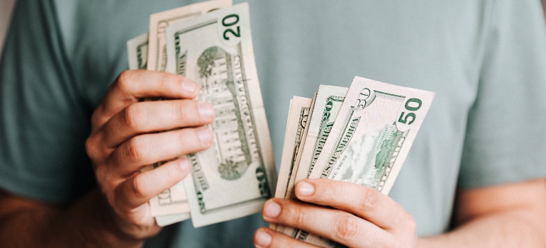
From this photo, how wide is the stack of cash at pixel (349, 137), in inches? A rough figure will do. Number only.
4
How long is the us dollar bill at pixel (178, 190) please, in inches? A rough figure will do. Number only.
6
Determine the distance from the stack of cash at pixel (349, 137) to the money at pixel (315, 137). (Unit: inches) A rough figure will do. Number only.
1
camera to the us dollar bill at pixel (178, 190) distance pls
(Unit: inches) A rough figure will do. Number only.
15
